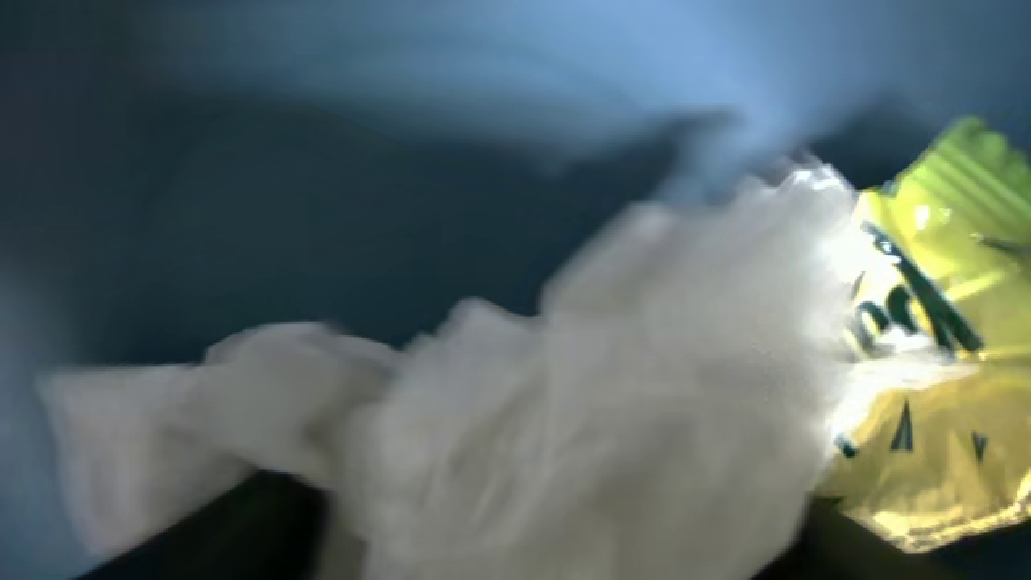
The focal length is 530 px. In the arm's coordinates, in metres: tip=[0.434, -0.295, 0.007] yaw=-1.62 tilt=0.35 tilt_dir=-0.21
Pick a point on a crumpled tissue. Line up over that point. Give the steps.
Crumpled tissue: at (612, 405)
Spot straight below the gripper: (514, 475)
Offset right in the picture ≈ 0.013 m
Offset up in the picture ≈ 0.020 m
Picture right, in the arm's axes = (cos(yaw), sin(yaw)) = (cos(-1.62), sin(-1.62)) = (-0.049, -0.999)
Picture up, in the arm's axes = (-sin(yaw), cos(yaw)) = (0.999, -0.049)
Move = offset right * picture right + offset up * picture up = 0.013 * (-0.049, -0.999) + 0.020 * (0.999, -0.049) = (0.019, -0.014) m
Goal = tip + move = (0.434, -0.295) + (0.019, -0.014) = (0.453, -0.309) m
Length of the move = sqrt(0.019^2 + (-0.014)^2) = 0.024 m
Lined up before moving (within 0.02 m)? 0.024 >= 0.02, so no
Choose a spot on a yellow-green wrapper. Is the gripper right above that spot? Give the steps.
Yellow-green wrapper: at (935, 371)
Spot straight below the gripper: (514, 475)
Offset right in the picture ≈ 0.082 m
Offset up in the picture ≈ 0.018 m
Picture right, in the arm's axes = (cos(yaw), sin(yaw)) = (cos(-1.62), sin(-1.62)) = (-0.049, -0.999)
Picture up, in the arm's axes = (-sin(yaw), cos(yaw)) = (0.999, -0.049)
Move = offset right * picture right + offset up * picture up = 0.082 * (-0.049, -0.999) + 0.018 * (0.999, -0.049) = (0.014, -0.083) m
Goal = tip + move = (0.434, -0.295) + (0.014, -0.083) = (0.448, -0.378) m
Length of the move = sqrt(0.014^2 + (-0.083)^2) = 0.084 m
Lined up (within 0.02 m)? 0.084 >= 0.02, so no
